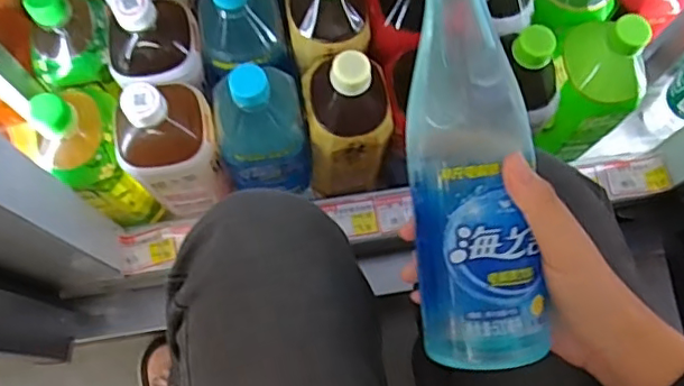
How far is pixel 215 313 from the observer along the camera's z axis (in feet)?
1.140

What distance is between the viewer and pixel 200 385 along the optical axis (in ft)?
1.141

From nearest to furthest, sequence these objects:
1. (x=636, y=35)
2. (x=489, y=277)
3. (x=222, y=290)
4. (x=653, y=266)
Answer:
1. (x=489, y=277)
2. (x=222, y=290)
3. (x=636, y=35)
4. (x=653, y=266)

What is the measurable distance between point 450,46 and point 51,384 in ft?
2.237

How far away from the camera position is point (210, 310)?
35.0 centimetres

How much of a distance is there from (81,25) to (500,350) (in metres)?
0.449

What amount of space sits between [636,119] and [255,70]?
52.8 cm

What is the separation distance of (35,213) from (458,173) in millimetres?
321

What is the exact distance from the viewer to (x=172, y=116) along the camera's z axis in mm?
502

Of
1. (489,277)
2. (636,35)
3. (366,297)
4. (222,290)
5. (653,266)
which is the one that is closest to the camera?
(489,277)

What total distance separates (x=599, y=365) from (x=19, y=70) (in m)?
0.499

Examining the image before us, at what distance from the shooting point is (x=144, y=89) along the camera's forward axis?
18.84 inches

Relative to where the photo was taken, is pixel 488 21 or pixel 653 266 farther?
pixel 653 266

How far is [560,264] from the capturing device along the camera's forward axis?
0.307 m

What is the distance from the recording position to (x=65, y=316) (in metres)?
0.646

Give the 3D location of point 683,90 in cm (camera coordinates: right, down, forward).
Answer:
(37.4, -11.2, 68.7)

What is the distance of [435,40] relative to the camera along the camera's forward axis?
0.325 meters

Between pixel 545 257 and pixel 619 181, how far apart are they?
1.430ft

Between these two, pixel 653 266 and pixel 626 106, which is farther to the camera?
pixel 653 266

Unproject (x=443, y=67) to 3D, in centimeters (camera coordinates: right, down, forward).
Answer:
(5.2, -6.4, 32.1)

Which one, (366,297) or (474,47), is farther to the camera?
(366,297)

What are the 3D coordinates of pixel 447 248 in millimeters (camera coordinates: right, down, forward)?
(52, 27, 309)

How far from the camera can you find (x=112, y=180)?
1.770 ft
